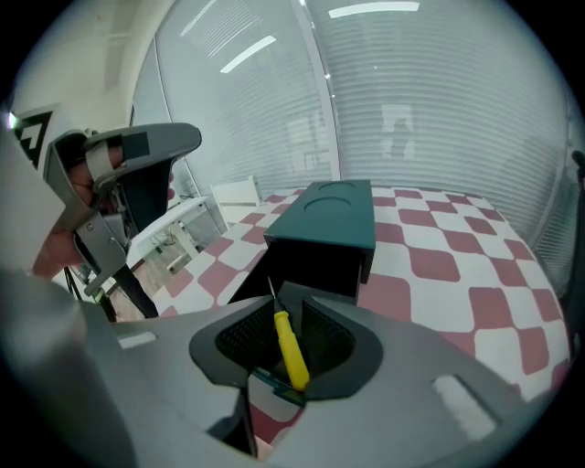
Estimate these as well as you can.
Operator: Let me know the depth of pixel 260,243.
Robot: Approximately 28.6 centimeters
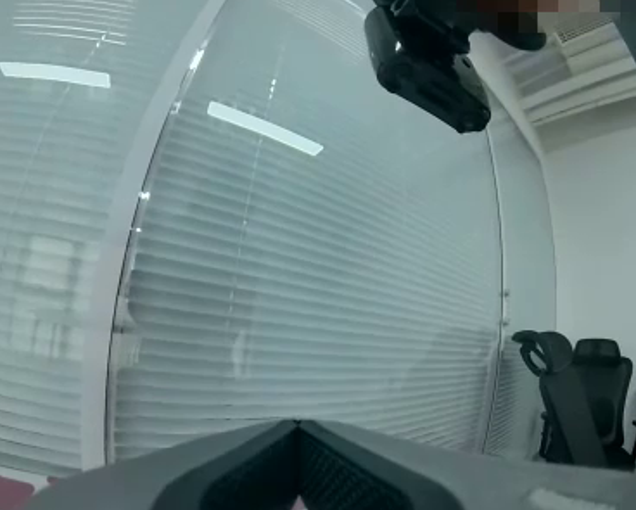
Operator: Let me know the depth of pixel 294,346.
Robot: Approximately 38.5 centimeters
